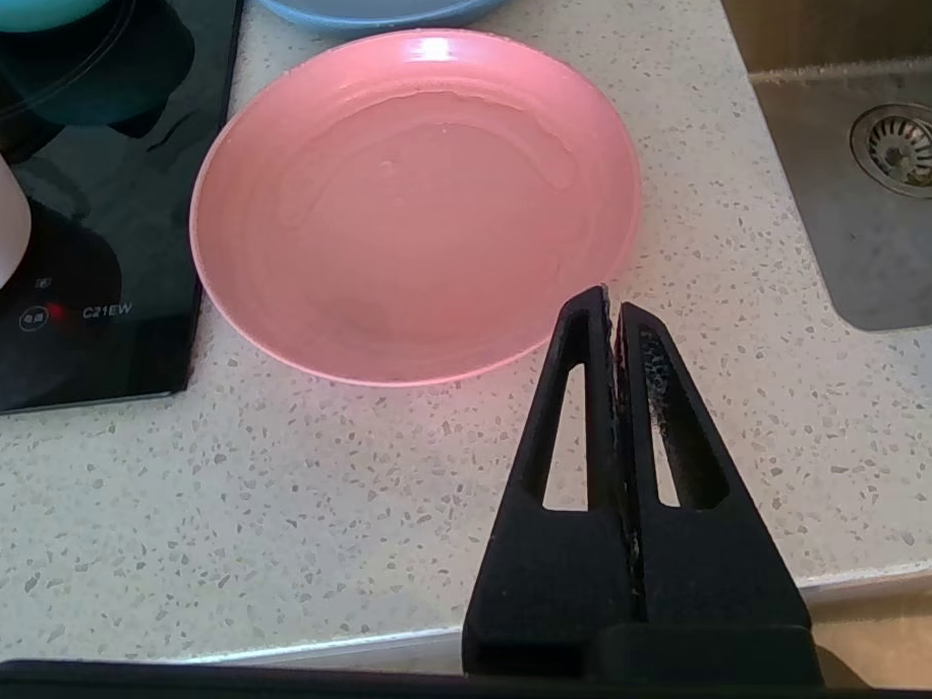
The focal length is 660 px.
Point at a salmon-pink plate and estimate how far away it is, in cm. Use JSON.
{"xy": [412, 201], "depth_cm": 33.5}
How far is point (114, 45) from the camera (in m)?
0.386
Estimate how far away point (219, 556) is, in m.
0.259
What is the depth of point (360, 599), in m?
0.250
